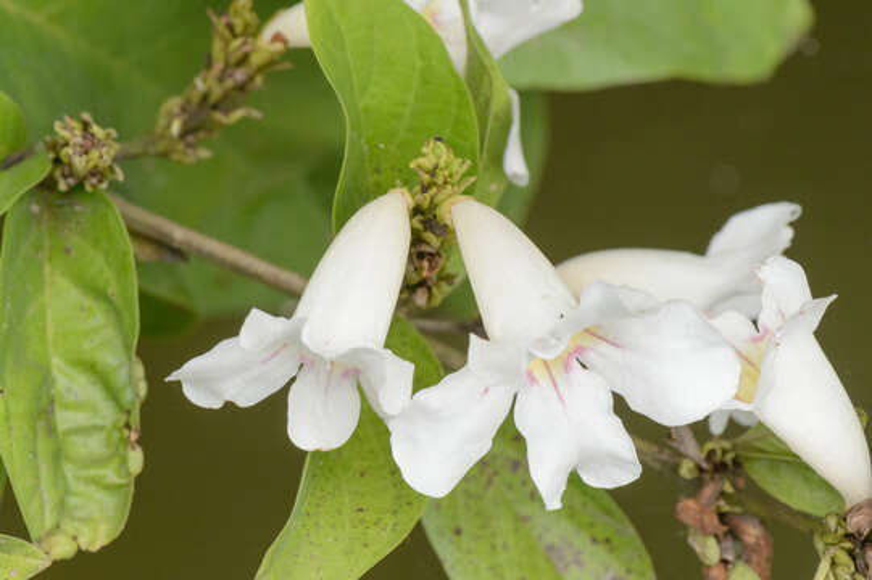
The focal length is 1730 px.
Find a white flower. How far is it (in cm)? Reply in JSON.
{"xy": [556, 371], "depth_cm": 26.8}
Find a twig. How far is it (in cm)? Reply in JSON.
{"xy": [208, 248], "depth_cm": 31.6}
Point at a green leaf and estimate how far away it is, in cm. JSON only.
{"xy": [785, 474], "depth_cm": 28.7}
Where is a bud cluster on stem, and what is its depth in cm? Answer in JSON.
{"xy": [432, 221], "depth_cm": 28.2}
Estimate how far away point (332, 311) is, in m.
0.26
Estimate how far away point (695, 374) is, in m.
0.26
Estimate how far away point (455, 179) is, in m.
0.28
